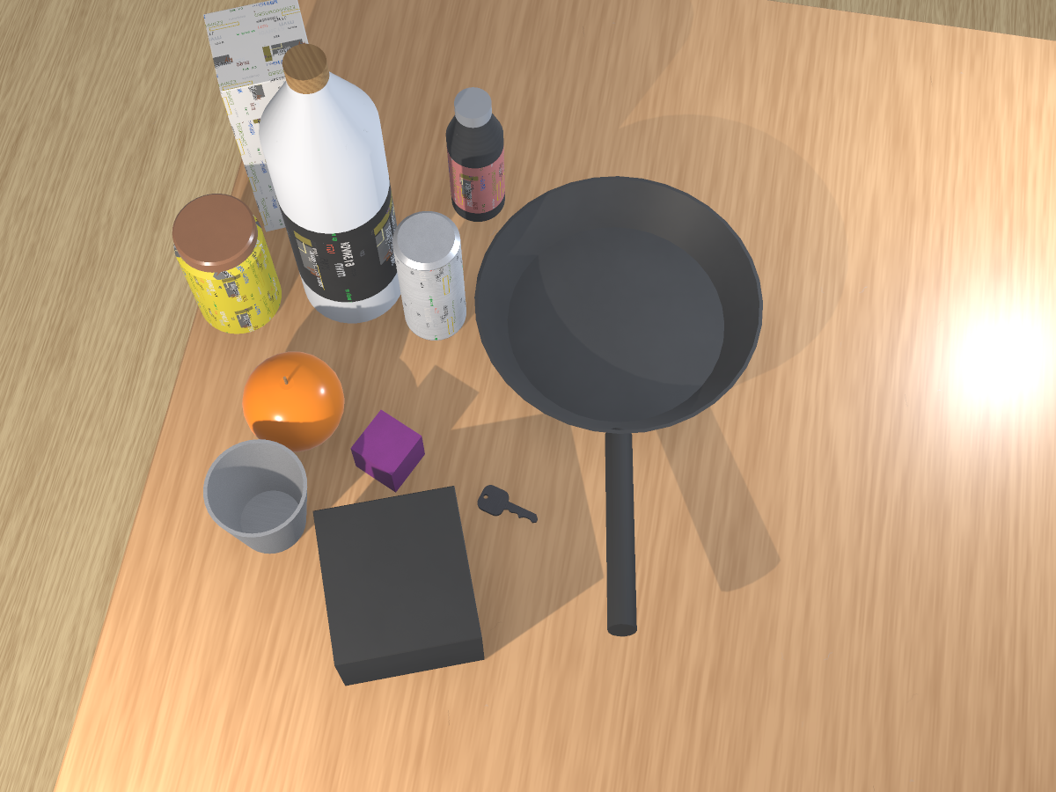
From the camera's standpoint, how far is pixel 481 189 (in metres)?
1.246

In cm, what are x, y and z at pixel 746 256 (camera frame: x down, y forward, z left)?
(-11.8, 123.1, -18.4)

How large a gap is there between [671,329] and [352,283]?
0.275 metres

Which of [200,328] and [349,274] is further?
[200,328]

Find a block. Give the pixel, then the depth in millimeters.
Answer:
(388, 451), 1165 millimeters

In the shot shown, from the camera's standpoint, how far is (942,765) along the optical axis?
1.108 m

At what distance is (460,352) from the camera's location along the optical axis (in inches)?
48.99

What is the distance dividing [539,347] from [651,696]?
309mm

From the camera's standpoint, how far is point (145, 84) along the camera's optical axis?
2086mm

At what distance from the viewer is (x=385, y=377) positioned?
48.62 inches

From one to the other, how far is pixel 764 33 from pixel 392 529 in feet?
2.009

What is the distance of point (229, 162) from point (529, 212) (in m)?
0.902

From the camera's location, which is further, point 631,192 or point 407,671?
point 631,192

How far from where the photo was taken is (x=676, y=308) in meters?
1.257

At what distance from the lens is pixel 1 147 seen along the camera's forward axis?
2.044m

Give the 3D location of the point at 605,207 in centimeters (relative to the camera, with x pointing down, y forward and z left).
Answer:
(-16.5, 127.6, -6.8)

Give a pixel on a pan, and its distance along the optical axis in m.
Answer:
(619, 326), 1.250 m

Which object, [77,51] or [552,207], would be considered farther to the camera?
[77,51]

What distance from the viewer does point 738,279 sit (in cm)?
124.0
